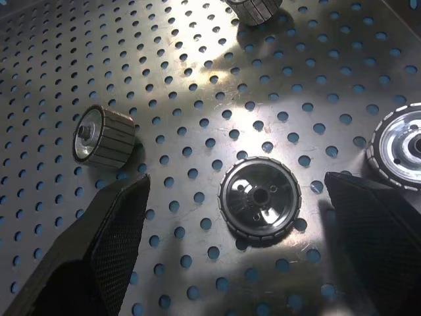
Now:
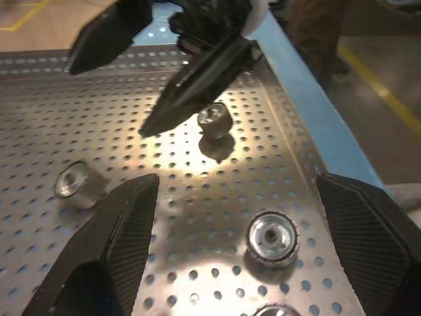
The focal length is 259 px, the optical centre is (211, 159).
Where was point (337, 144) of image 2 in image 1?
out of view
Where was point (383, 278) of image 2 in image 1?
on the gripper
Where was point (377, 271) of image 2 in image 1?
on the gripper
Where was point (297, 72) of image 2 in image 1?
out of view
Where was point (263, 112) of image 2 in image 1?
out of view
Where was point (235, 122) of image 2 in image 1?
out of view
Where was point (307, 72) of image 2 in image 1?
out of view
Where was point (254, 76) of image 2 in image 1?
out of view
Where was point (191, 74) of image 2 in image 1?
out of view
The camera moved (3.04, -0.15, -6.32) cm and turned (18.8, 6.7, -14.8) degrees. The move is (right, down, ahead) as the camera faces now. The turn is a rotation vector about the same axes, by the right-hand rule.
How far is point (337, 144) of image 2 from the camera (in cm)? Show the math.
In image 1: out of view, so can't triangulate
Depth by eye ≈ 24.8 cm
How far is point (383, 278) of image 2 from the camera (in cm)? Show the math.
In image 1: it moves with the camera, so can't triangulate
Depth by eye ≈ 6.5 cm
